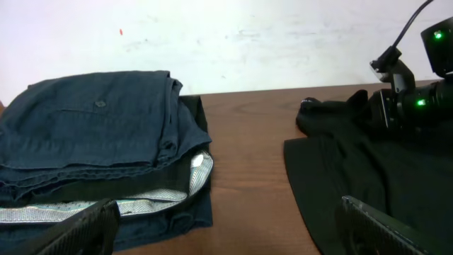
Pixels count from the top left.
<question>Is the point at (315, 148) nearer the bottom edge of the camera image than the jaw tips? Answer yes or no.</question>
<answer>no</answer>
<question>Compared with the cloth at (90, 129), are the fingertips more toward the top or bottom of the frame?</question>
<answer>bottom</answer>
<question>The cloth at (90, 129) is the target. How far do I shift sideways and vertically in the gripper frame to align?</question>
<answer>17.6 cm left, 5.8 cm down</answer>
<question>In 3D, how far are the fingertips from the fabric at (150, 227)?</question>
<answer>20.2 cm</answer>
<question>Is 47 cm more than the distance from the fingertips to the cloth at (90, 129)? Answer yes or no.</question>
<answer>yes</answer>
